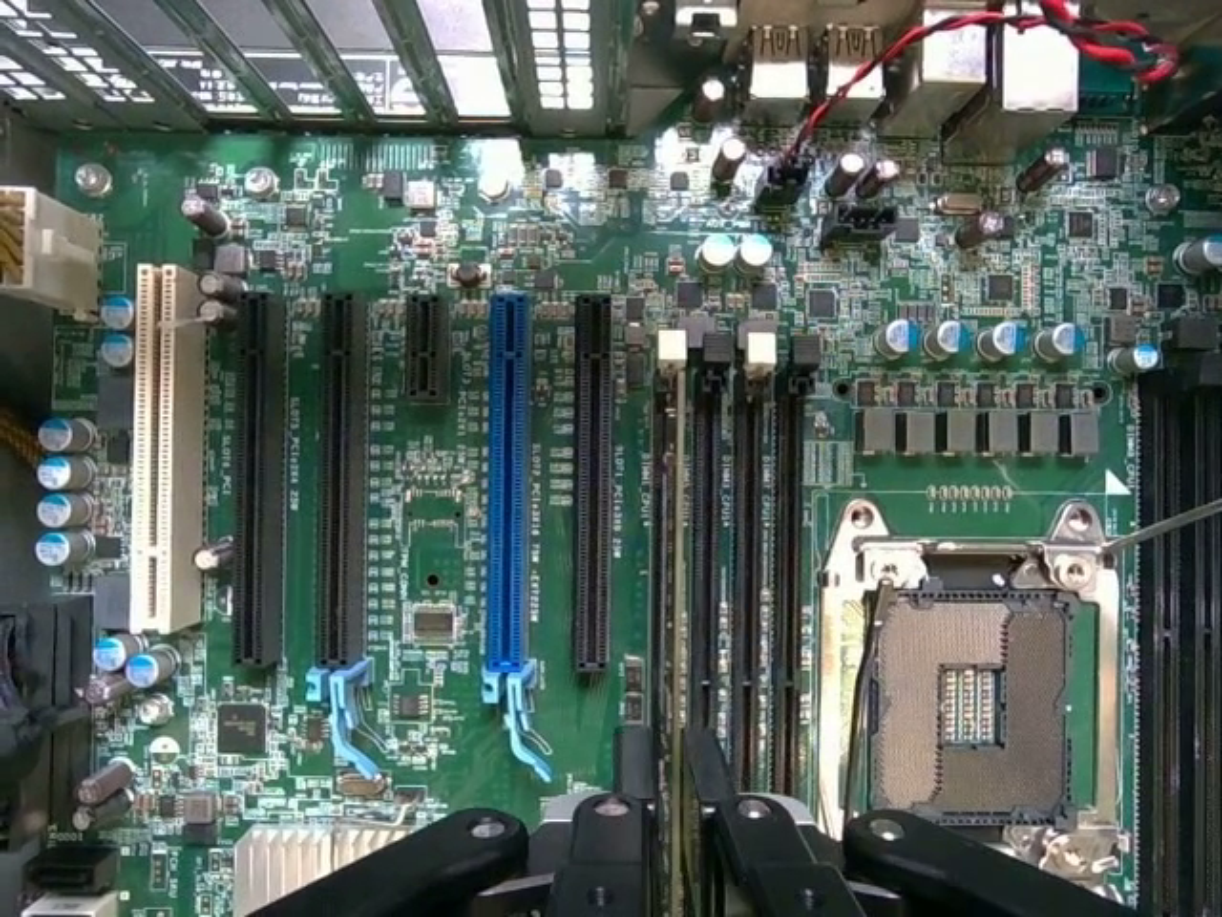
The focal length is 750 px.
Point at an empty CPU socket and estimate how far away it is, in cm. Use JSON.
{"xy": [969, 688], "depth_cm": 18.9}
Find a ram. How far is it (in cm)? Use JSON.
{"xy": [671, 574], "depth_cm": 18.8}
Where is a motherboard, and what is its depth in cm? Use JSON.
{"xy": [440, 574], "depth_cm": 18.9}
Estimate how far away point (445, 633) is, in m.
0.19
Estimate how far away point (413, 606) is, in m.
0.19
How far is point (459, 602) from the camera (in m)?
0.19
